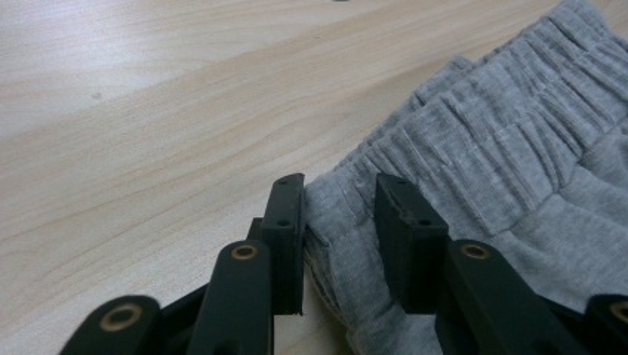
Along the viewing direction, how far away is the spot at pixel (408, 295) (centimetres)? Leave out the unit. Answer: 7.6
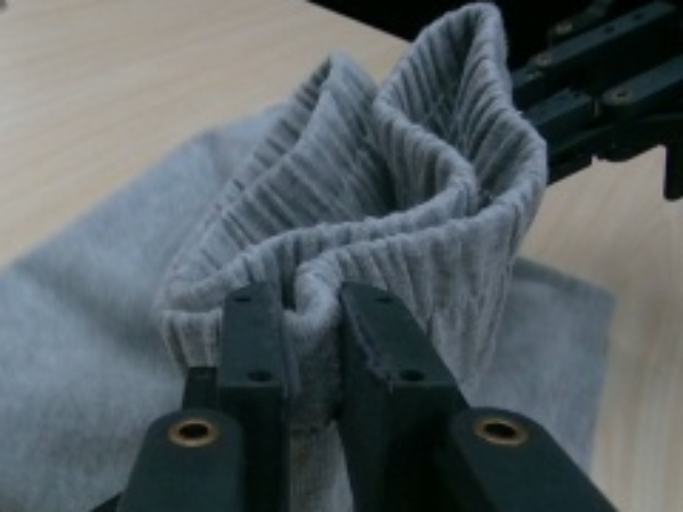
Along the viewing direction, how far away is the spot at pixel (382, 476) (centimetres)? Leave out the unit. Answer: 7.6
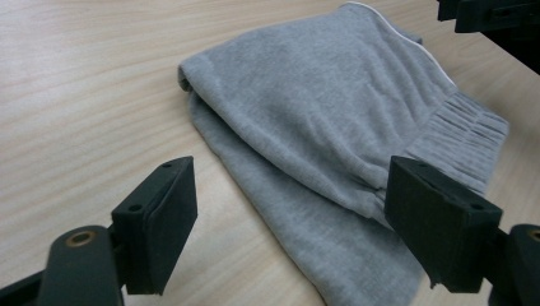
Along the viewing direction, how far away is the spot at pixel (465, 140) (centimetres)? Leave out the unit. Answer: 17.0
